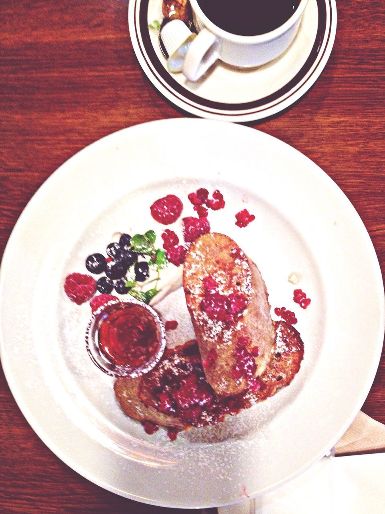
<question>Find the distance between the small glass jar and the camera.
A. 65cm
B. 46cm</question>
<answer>B.</answer>
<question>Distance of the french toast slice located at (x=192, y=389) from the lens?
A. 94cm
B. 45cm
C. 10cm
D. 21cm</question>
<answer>B.</answer>
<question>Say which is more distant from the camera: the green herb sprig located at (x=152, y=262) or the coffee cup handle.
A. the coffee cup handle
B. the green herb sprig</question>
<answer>B.</answer>
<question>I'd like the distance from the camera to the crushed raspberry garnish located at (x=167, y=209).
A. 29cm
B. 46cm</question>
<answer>B.</answer>
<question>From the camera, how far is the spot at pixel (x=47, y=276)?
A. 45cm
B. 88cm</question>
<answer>A.</answer>
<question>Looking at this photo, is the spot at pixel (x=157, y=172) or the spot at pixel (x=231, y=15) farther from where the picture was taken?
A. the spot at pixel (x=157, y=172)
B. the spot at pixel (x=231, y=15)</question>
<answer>A.</answer>
